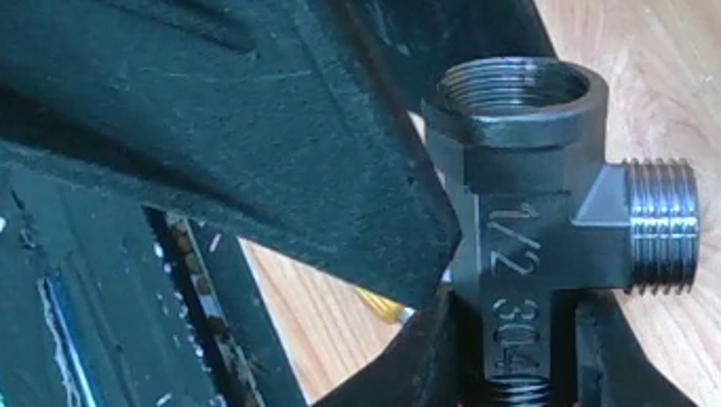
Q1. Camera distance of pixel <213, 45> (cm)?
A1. 10.9 centimetres

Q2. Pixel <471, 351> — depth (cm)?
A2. 11.1 centimetres

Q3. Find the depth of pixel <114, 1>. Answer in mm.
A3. 108 millimetres

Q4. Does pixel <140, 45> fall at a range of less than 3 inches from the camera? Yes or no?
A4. no

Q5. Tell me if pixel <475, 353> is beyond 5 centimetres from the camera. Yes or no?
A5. yes

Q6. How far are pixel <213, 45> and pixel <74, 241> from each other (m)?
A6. 0.330 metres

